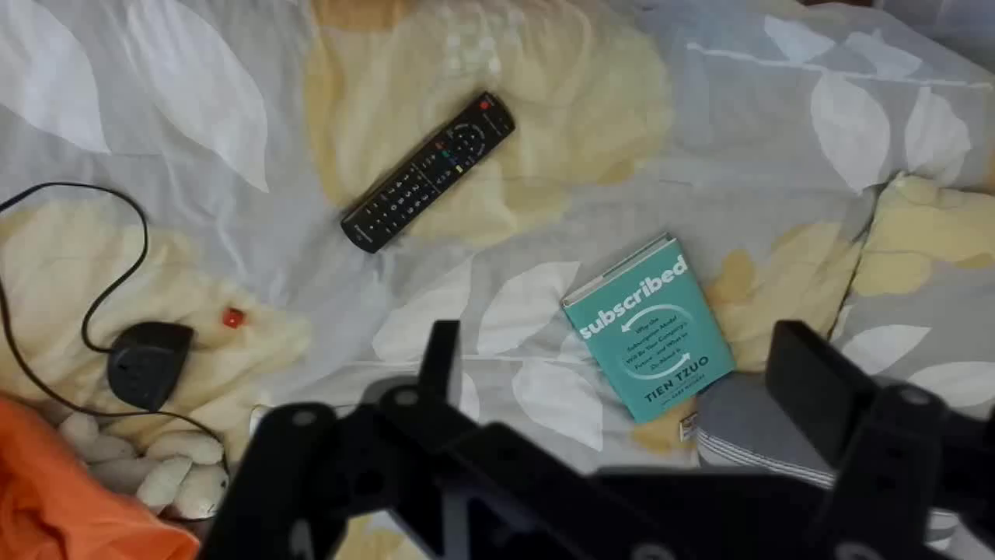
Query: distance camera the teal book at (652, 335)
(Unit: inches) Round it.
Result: About 30in
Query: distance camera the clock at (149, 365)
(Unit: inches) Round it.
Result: About 24in
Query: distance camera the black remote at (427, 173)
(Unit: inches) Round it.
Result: About 23in
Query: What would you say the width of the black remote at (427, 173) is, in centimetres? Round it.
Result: About 5cm
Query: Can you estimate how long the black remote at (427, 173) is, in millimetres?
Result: About 215mm
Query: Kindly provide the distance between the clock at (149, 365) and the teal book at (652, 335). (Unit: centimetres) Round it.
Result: About 59cm
